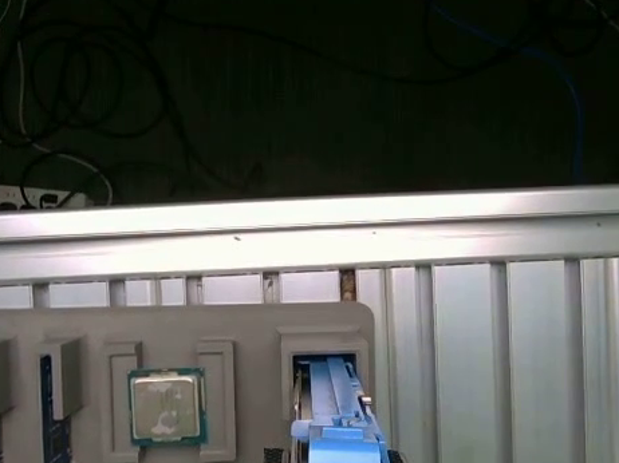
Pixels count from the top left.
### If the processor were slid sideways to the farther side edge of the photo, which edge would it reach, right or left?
right

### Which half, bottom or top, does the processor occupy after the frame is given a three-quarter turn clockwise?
bottom

